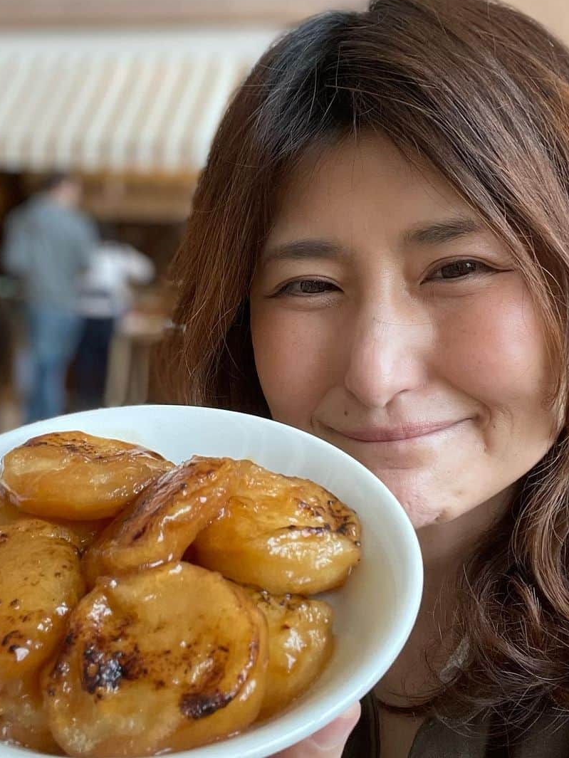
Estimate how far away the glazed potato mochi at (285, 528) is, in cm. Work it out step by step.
Edges: (225, 504), (356, 566)
Physical size ~ 4.4 cm
Apparent size = sqrt((356 - 225)**2 + (566 - 504)**2) = 145 px
Focal length ~ 960 px
Distance = focal length * physical size / apparent size = 960 * 4.4 / 145 = 29.1 cm
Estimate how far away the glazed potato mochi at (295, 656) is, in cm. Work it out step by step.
Edges: (255, 590), (265, 721)
Physical size ~ 3.9 cm
Apparent size = sqrt((265 - 255)**2 + (721 - 590)**2) = 131 px
Distance = focal length * physical size / apparent size = 960 * 3.9 / 131 = 28.6 cm
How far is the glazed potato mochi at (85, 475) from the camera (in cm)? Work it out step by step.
Edges: (1, 465), (173, 465)
Physical size ~ 5.5 cm
Apparent size = 173 - 1 = 172 px
Distance = focal length * physical size / apparent size = 960 * 5.5 / 172 = 30.7 cm
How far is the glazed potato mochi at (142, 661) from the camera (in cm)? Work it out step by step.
Edges: (45, 681), (264, 681)
Physical size ~ 6.0 cm
Apparent size = 264 - 45 = 219 px
Distance = focal length * physical size / apparent size = 960 * 6.0 / 219 = 26.3 cm
